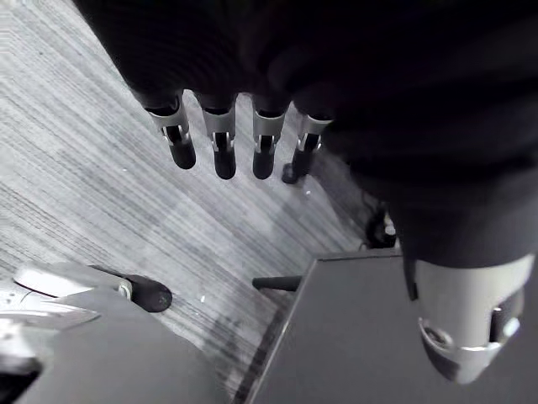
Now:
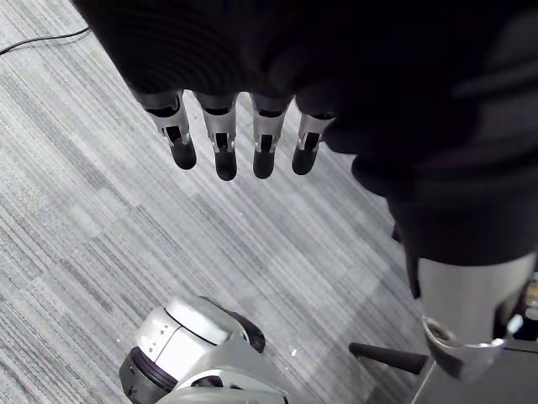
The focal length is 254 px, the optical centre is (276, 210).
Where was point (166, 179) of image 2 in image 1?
[15, 138]
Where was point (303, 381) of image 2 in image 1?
[213, 320]
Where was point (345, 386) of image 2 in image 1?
[251, 314]
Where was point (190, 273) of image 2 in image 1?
[71, 243]
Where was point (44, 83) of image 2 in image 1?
out of view
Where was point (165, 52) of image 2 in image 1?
on the gripper
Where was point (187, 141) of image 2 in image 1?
on the gripper
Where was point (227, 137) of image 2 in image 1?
on the gripper
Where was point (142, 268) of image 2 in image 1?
[5, 245]
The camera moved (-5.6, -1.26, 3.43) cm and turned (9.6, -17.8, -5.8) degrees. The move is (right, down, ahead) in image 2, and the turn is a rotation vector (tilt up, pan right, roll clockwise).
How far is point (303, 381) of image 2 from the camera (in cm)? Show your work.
Same point in image 1: (213, 320)
Lens distortion: small
Corrected for the turn = (213, 320) rotated by (-9.6, 17.8, 5.8) degrees = (278, 366)
Parallax in x = 278 − 303 = -25 px
Pixels from centre = 278 − 276 = 2 px
Depth = (focal length × move right − pixels from centre × move ahead) / parallax = (254 × (-5.6) − 2 × 3.43) / (-25) = (-1422.4 − 6.86) / (-25) = -1429.26 / (-25) = 57.2 cm
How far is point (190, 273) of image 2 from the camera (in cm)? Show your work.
Same point in image 1: (71, 243)
Lens distortion: small
Corrected for the turn = (71, 243) rotated by (-9.6, 17.8, 5.8) degrees = (171, 264)
Parallax in x = 171 − 190 = -19 px
Pixels from centre = 171 − 276 = -105 px
Depth = (focal length × move right − pixels from centre × move ahead) / parallax = (254 × (-5.6) − (-105) × 3.43) / (-19) = (-1422.4 − (-360.15)) / (-19) = -1062.25 / (-19) = 55.9 cm
